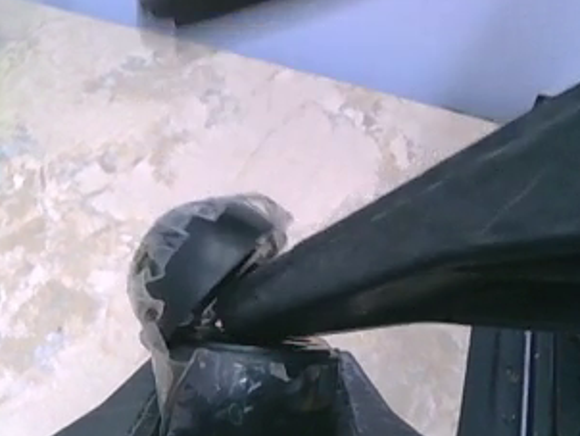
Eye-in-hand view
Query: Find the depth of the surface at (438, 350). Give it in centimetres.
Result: 44.4cm
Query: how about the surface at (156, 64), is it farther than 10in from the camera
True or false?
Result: True
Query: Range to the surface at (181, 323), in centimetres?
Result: 9.9cm
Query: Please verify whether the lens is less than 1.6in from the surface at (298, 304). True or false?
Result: False
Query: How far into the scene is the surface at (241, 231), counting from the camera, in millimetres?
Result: 105mm
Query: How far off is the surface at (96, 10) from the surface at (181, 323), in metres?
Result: 0.725m
